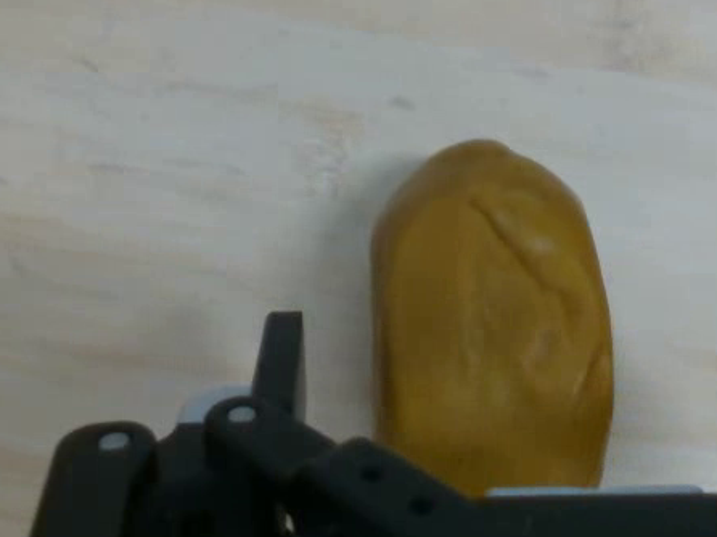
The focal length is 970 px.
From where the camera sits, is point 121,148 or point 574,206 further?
point 121,148

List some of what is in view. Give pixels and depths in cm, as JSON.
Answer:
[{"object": "potato", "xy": [492, 314], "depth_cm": 19.1}]

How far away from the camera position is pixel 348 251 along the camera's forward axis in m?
0.238

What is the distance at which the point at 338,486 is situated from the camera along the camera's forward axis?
113 millimetres

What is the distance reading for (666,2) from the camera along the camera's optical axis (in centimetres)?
25.9

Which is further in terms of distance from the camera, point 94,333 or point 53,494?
point 94,333

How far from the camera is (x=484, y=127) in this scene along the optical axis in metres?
0.248

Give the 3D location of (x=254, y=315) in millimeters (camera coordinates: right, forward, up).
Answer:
(-25, 233, -11)

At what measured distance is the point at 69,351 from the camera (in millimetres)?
228

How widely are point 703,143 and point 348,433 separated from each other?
0.386ft

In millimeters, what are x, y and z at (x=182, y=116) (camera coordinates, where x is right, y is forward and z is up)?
(-44, 243, 38)

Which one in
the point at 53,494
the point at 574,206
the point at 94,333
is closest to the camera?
the point at 53,494

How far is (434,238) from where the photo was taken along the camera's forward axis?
19.7 cm

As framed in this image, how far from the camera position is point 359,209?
9.47 inches

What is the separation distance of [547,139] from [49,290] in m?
0.128

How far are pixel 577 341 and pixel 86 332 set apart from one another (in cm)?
11.3

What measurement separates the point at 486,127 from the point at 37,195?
112 mm

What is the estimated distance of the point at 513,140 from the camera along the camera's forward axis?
0.247 meters
